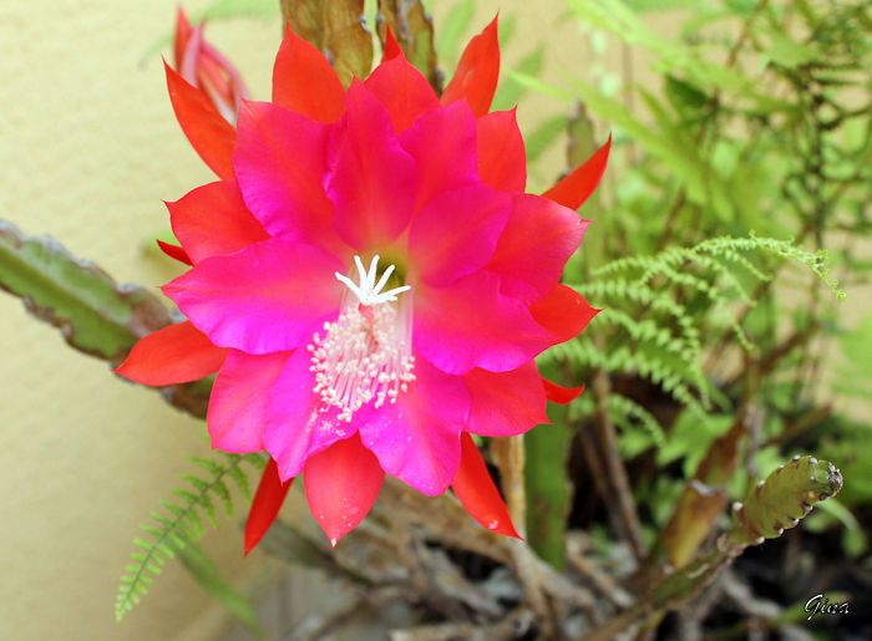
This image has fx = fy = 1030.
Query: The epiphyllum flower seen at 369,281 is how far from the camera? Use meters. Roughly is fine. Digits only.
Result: 0.33
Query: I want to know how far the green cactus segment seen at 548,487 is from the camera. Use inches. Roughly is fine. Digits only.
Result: 18
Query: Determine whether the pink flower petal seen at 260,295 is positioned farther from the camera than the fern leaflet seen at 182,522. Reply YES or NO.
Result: NO
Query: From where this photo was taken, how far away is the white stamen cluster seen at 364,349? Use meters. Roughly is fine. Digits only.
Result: 0.36
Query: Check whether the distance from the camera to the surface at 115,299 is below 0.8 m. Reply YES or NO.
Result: YES
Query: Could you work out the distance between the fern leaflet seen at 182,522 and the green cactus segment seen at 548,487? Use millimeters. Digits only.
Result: 170
